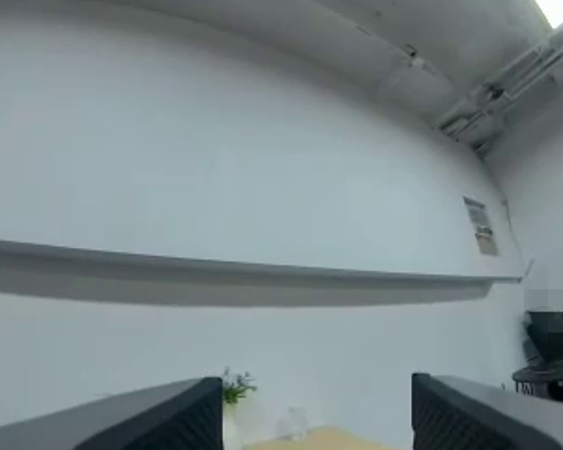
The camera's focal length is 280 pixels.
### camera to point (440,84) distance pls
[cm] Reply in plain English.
Point (440,84) sits 209 cm from the camera.

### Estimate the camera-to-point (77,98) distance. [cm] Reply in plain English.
From the lens, point (77,98) is about 114 cm away.

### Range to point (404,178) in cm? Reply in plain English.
In this image, the depth of point (404,178) is roughly 187 cm.

